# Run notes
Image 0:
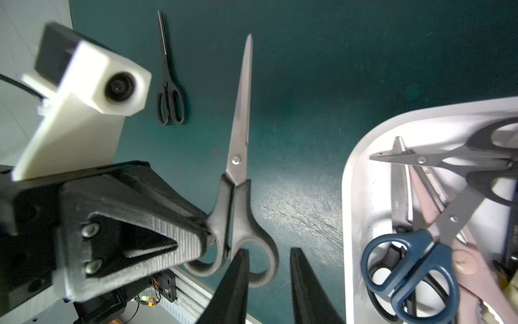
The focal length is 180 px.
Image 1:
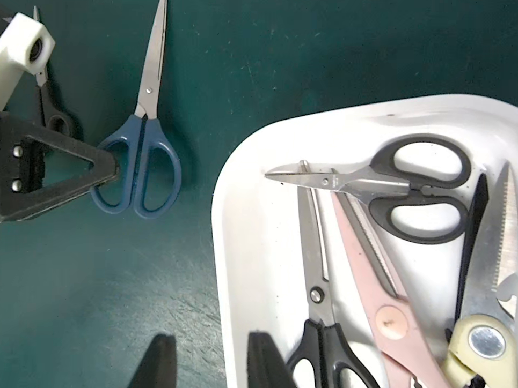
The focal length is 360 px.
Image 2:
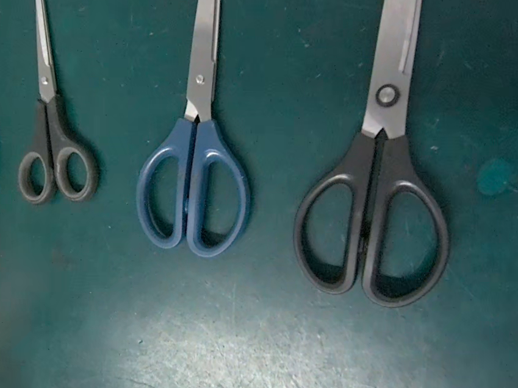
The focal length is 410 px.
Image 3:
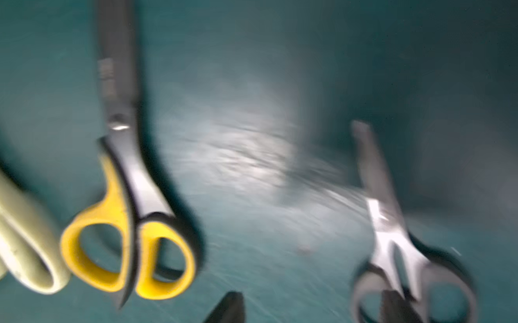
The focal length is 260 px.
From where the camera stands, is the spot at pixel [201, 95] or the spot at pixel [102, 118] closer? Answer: The spot at pixel [201, 95].
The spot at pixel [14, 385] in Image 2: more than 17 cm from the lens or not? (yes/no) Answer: Yes.
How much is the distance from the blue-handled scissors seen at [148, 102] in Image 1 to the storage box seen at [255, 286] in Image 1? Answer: 15.1 cm.
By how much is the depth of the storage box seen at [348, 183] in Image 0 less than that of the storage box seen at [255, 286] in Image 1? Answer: 11.3 cm.
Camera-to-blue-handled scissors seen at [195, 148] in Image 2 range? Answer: 22.5 cm.
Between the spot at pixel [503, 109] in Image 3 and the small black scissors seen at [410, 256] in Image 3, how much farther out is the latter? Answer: 3.2 cm.
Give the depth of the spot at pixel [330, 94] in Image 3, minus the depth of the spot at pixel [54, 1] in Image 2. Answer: -15.9 cm.
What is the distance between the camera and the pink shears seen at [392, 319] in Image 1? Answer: 22.7 cm.
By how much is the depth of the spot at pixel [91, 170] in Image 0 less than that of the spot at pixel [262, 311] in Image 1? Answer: 13.8 cm.
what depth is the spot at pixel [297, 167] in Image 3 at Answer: 11.3 cm.
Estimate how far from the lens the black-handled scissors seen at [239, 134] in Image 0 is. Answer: 10.3 cm.
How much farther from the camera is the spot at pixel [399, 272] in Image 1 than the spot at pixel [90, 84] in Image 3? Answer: 11.7 cm.
